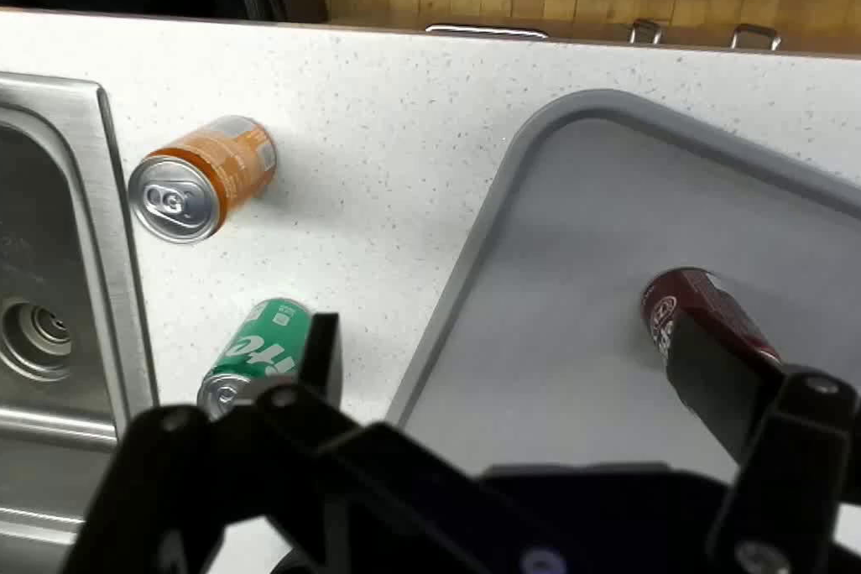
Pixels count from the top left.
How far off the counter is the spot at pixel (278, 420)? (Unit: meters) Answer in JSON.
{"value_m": 0.330}
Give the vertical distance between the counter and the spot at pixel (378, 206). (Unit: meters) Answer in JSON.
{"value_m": 0.000}
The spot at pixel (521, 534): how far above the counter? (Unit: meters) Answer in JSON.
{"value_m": 0.357}
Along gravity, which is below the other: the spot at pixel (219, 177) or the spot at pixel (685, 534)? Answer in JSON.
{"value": "spot at pixel (219, 177)"}
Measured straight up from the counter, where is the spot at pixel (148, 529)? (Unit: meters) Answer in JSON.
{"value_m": 0.357}
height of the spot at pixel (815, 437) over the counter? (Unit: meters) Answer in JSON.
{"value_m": 0.332}
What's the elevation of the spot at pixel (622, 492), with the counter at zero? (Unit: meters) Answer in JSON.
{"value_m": 0.340}
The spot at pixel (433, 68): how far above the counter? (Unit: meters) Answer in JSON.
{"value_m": 0.000}
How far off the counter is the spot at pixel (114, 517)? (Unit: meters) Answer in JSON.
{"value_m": 0.355}
